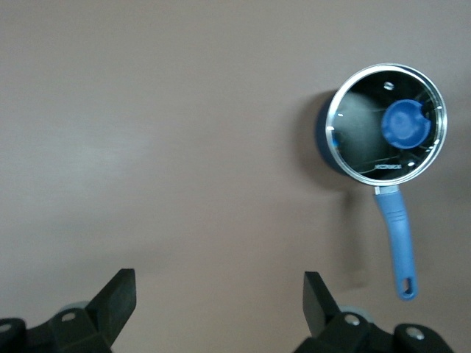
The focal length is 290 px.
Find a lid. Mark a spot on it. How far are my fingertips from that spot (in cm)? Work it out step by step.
Where the fingertips would meet: at (219, 287), depth ~ 16.4 cm
Lid: at (386, 120), depth ~ 35.5 cm
Forward = object depth - fingertip depth = 35.5 - 16.4 = 19.1 cm
Right of the fingertips ~ 19.7 cm
Down from the fingertips ~ -13.6 cm
Total distance = sqrt(forward**2 + right**2 + down**2) = sqrt(19.1**2 + 19.7**2 + (-13.6)**2) = 30.6 cm
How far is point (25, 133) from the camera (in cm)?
47.7
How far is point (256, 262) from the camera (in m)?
0.503
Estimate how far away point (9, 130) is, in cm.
47.6
